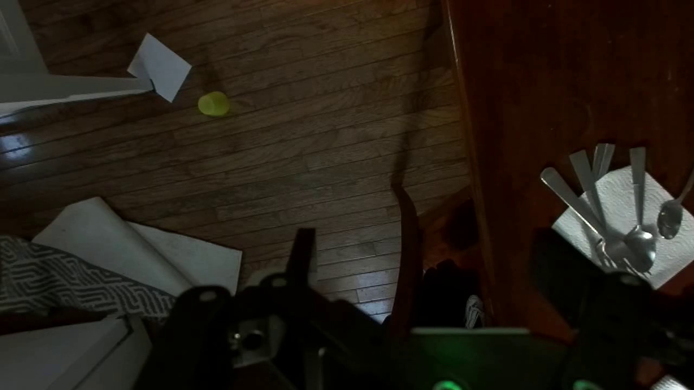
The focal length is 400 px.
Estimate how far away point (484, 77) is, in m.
0.467
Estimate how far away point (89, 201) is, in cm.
135.5
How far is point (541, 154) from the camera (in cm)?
48.9
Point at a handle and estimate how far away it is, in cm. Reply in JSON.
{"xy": [550, 176], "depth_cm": 49.4}
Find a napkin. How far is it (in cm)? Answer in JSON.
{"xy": [615, 188], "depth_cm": 49.0}
